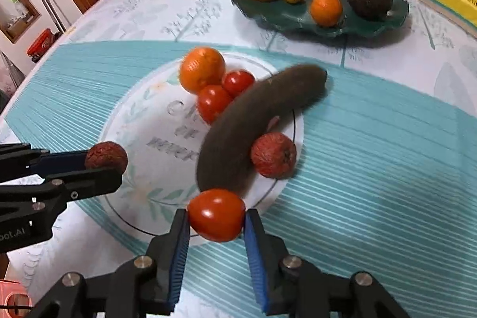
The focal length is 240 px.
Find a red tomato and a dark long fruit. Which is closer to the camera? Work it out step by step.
Red tomato: pixel (216, 213), depth ≈ 10.9 cm
Dark long fruit: pixel (225, 165), depth ≈ 15.6 cm
Depths: 10.9 < 15.6
Closer: red tomato
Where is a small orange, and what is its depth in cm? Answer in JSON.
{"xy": [325, 8], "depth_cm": 19.6}
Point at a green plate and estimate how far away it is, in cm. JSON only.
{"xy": [279, 15], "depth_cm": 25.0}
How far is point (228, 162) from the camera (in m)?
0.16
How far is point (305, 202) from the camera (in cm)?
15.4
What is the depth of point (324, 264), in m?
0.13
